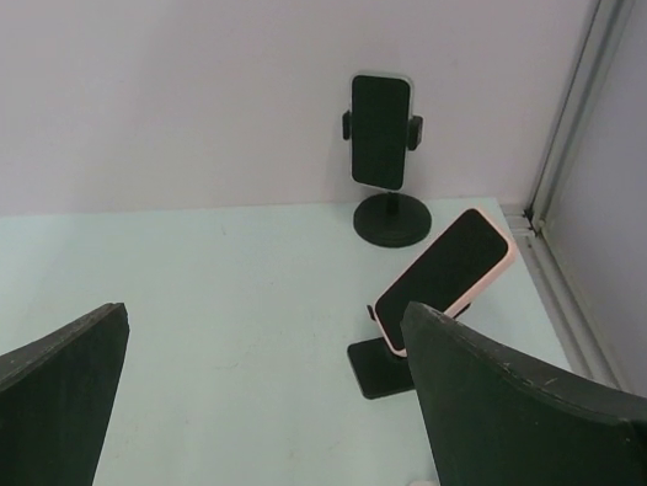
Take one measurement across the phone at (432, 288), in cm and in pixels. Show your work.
Actual size ≈ 14.7 cm
Endpoints: (384, 335), (498, 227)
Size in pixels = √((498 - 384)² + (335 - 227)²) = 157 px
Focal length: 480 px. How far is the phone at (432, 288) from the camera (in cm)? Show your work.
Depth = focal length · actual size / size in pixels = 480 · 14.7 / 157 = 44.9 cm
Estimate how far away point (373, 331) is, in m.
0.567
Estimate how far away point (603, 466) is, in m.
0.061
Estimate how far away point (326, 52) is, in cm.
59.3
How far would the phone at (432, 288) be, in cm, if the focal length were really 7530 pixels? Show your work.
Depth = focal length · actual size / size in pixels = 7530 · 14.7 / 157 = 705.0 cm
